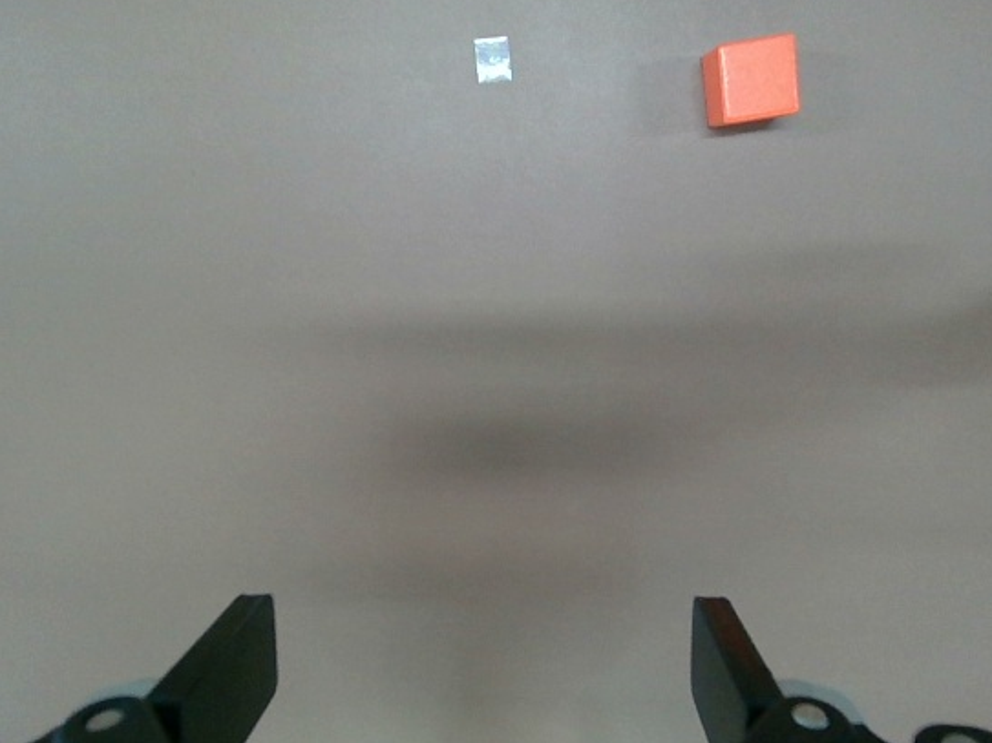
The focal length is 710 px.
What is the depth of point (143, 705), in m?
0.106
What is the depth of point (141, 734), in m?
0.100
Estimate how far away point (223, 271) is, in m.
0.542
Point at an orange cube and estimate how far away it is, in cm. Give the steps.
Position in the image: (749, 73)
Edges: (706, 87), (796, 73)
Apparent size = √((796 - 706)² + (87 - 73)²) = 91 px
Physical size ≈ 5.8 cm
Depth = focal length × physical size / apparent size = 710 × 5.8 / 91 = 45.3 cm
